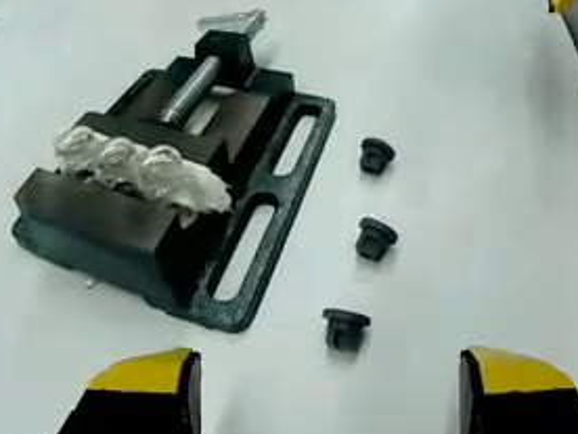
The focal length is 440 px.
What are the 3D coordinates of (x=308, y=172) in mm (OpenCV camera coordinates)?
(10, -23, 233)

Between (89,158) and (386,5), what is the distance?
0.320 meters

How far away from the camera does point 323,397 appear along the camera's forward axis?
0.163m

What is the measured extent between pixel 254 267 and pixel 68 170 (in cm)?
9.3

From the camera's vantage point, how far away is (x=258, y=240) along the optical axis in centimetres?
21.0

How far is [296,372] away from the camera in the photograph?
171 mm

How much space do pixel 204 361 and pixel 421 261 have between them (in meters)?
0.108

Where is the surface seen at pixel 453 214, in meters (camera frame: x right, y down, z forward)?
(0.084, 0.000, 0.217)

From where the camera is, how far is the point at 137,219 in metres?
0.163

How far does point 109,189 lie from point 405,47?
0.256 metres

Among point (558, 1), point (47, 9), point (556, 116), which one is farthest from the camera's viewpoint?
point (47, 9)

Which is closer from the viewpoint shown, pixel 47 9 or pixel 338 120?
pixel 338 120

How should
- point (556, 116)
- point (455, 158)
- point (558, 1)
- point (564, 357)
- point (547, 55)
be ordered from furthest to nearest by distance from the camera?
point (547, 55) > point (556, 116) > point (455, 158) > point (558, 1) > point (564, 357)

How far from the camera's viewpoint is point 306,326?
7.22 inches

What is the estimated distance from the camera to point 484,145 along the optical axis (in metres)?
0.249

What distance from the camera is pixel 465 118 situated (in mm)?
266

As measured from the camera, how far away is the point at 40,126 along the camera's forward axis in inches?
10.76

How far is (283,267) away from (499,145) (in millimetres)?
155

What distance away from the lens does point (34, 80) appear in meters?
0.313

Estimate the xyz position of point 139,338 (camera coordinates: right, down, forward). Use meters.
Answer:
(-0.065, 0.054, 0.181)

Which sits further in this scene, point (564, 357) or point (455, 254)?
point (455, 254)

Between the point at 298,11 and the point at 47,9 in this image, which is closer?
the point at 298,11

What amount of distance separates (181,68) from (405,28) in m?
0.201
